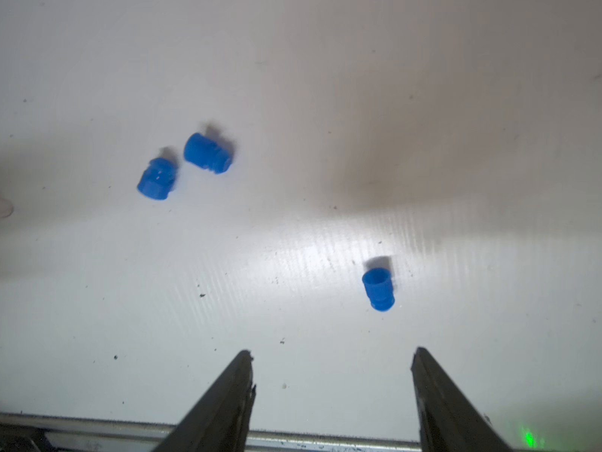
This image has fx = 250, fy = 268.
> Which sits closer to the camera, the surface at (37, 435) or the surface at (478, 125), in this frame? Answer in a sentence.
For the surface at (37, 435) versus the surface at (478, 125), closer to the camera is the surface at (478, 125).
> What's the distance to the surface at (523, 200) from the camera position, in centimeters? No need to be exact. Answer in a sentence.
The surface at (523, 200) appears at a camera distance of 11 centimeters.
> Is the surface at (249, 438) nearer to the camera than the surface at (231, 176), or the other way round? Answer in a sentence.
Comparing the surface at (231, 176) and the surface at (249, 438), the smaller distance from the camera belongs to the surface at (231, 176).
> Using depth, how far is the surface at (405, 99) from the surface at (249, 438), in centimeters? No need to be exact. Answer in a sentence.
The actual distance between the surface at (405, 99) and the surface at (249, 438) is close to 28 centimeters.
> Straight-line distance, the surface at (231, 176) to the surface at (600, 25), in centimeters? No need to be exact. Answer in a sentence.
The surface at (231, 176) and the surface at (600, 25) sit about 18 centimeters from each other.
> How far away does the surface at (600, 25) sit from the point where this was shot, in centimeters? No need to be exact. Answer in a sentence.
The surface at (600, 25) appears at a camera distance of 9 centimeters.
> Depth reading at the surface at (405, 99), in centimeters? No need to be exact. Answer in a sentence.
The z-distance from the camera to the surface at (405, 99) is 12 centimeters.
> Measure the straight-line distance from the surface at (37, 435) to the surface at (523, 200). (in centimeters) No need to be exact. Reply in plain English.
Straight-line distance, the surface at (37, 435) to the surface at (523, 200): 53 centimeters.
